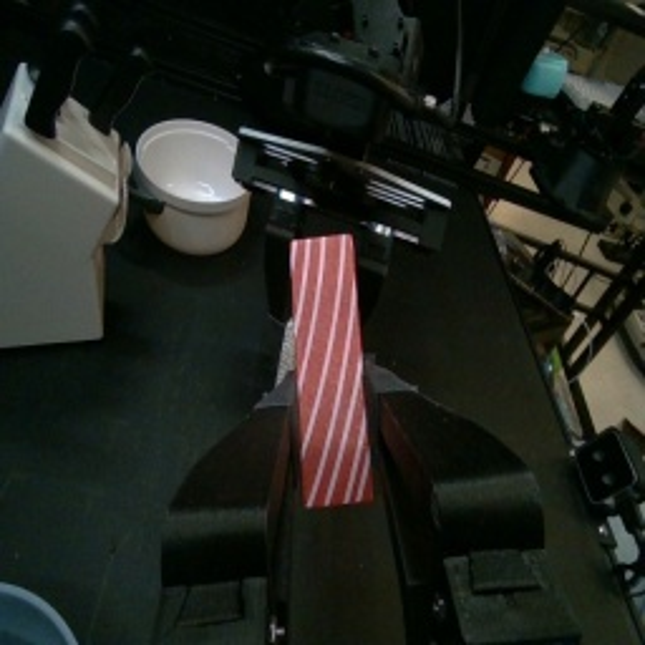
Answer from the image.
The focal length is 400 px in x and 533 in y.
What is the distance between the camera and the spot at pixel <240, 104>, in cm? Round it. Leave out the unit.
62
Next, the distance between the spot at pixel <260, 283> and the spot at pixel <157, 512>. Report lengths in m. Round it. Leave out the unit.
0.21
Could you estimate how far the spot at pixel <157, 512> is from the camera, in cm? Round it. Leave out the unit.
27
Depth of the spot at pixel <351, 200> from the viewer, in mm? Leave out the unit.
225
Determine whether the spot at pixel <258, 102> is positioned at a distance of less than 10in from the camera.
nope
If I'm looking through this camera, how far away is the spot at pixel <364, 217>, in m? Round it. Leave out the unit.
0.23
